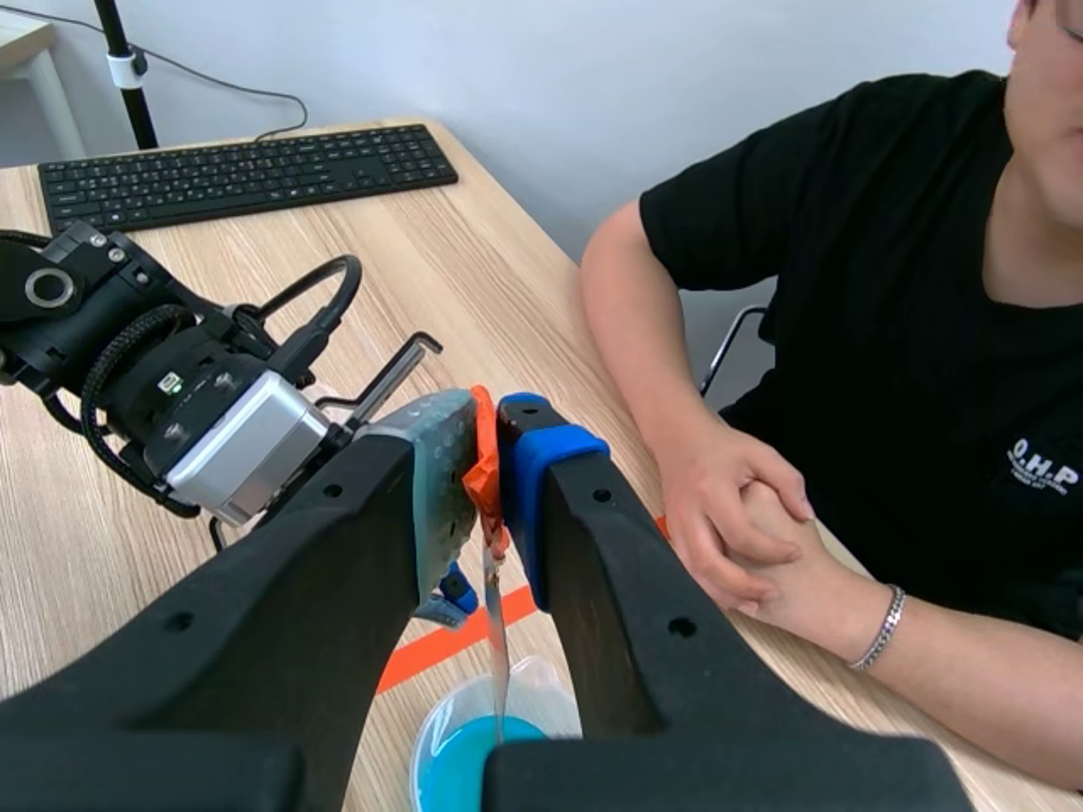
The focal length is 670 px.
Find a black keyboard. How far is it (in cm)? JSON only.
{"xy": [239, 170], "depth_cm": 71.6}
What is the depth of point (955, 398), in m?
0.53
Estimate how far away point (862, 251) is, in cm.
54.8
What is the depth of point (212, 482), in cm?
19.4
